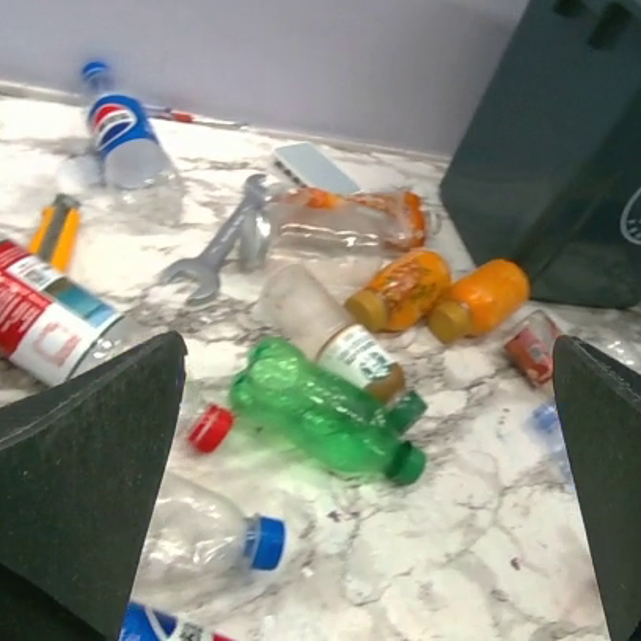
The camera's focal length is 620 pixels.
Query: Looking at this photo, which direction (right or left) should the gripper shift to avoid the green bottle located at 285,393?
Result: right
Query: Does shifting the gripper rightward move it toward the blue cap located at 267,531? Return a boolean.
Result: false
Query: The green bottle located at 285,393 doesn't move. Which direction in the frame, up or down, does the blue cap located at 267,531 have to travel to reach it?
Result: up
